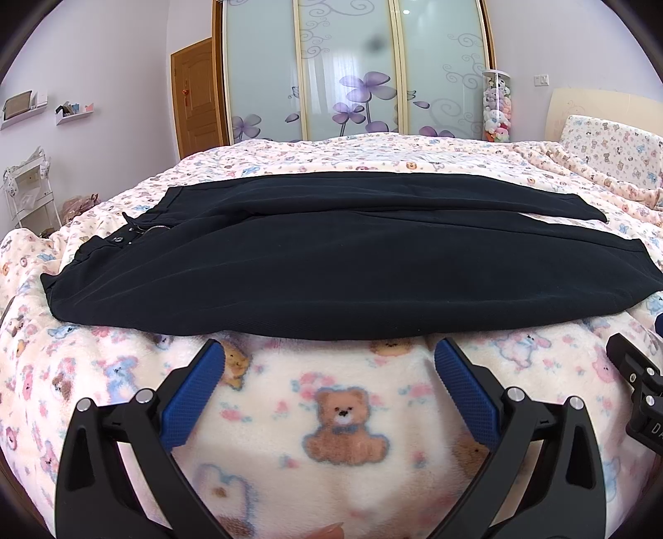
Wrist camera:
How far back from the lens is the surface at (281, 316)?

123 millimeters

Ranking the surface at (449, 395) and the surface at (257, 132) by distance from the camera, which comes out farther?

the surface at (257, 132)

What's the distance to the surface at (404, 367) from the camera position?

111 millimeters

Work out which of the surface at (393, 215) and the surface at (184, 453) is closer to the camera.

the surface at (184, 453)

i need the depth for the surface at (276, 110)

1876 millimeters

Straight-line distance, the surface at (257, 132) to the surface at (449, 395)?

2414 millimeters

